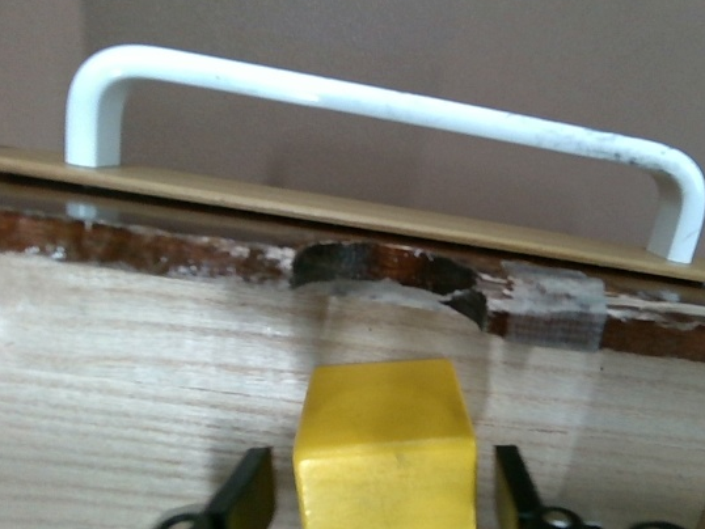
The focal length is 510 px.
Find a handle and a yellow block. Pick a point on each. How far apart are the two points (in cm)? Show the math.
Handle: pixel (101, 85), depth ≈ 11.8 cm
Yellow block: pixel (385, 439), depth ≈ 13.5 cm
Difference in the image plane ≈ 11.0 cm
Depth difference = 13.5 − 11.8 = 1.7 cm
Straight-line distance = √(difference in the image plane² + depth difference²) = √(11.0² + 1.7²) = 11.1 cm
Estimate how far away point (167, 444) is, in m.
0.182
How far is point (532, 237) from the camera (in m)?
0.134
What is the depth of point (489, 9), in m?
0.250
